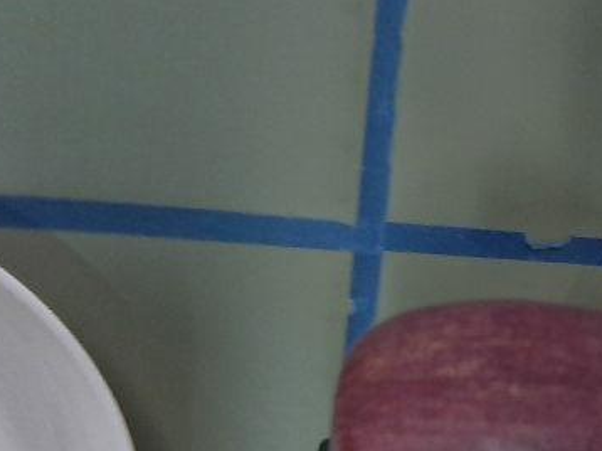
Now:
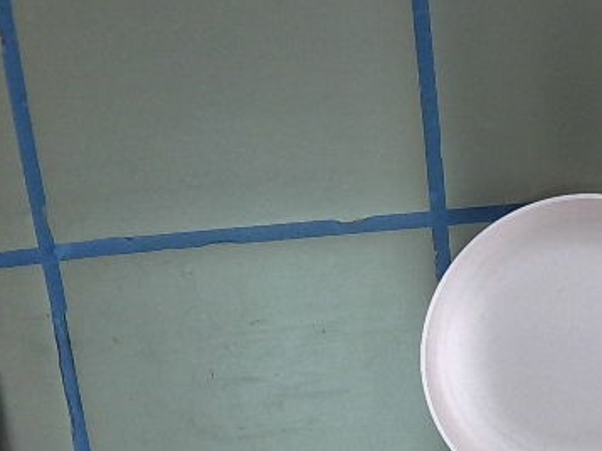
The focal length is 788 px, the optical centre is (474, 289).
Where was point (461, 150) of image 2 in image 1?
out of view
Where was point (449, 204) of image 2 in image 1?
out of view
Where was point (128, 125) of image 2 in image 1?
out of view
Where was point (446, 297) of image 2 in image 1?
out of view
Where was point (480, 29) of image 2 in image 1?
out of view
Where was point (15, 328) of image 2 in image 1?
out of view
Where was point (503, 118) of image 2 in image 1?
out of view
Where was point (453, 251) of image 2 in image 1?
out of view
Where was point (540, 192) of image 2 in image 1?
out of view
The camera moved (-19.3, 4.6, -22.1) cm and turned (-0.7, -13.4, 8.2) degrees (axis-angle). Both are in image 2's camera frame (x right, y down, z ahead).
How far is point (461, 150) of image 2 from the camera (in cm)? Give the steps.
Match in image 1: out of view, so can't triangulate
Depth ~ 47.4 cm
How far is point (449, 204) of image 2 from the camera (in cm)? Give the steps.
Match in image 1: out of view, so can't triangulate
Depth ~ 48.0 cm
